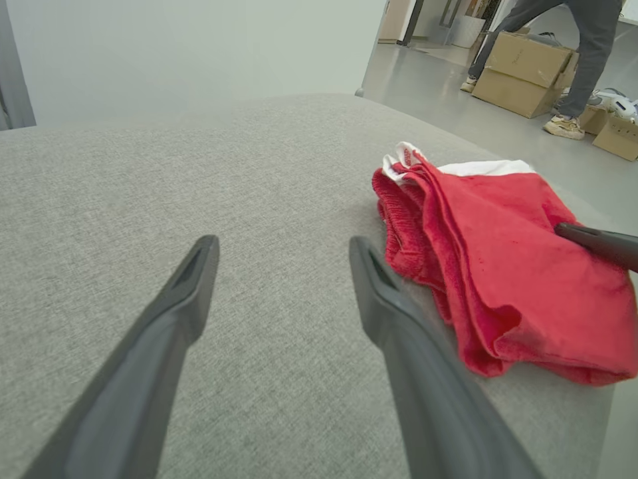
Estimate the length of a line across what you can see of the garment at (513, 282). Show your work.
Actual span ≈ 18.9 cm
Endpoints: (398, 154), (606, 385)
Span in the image = sqrt((606 - 398)^2 + (385 - 154)^2) = 311 px
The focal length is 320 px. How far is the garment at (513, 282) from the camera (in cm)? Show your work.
Depth = focal length * actual span / span in the image = 320 * 18.9 / 311 = 19.4 cm
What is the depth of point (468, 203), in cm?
22.0
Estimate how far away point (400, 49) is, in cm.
361.6
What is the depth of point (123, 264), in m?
0.175
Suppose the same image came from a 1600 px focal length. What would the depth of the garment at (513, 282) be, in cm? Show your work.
Depth = focal length * actual span / span in the image = 1600 * 18.9 / 311 = 97.2 cm
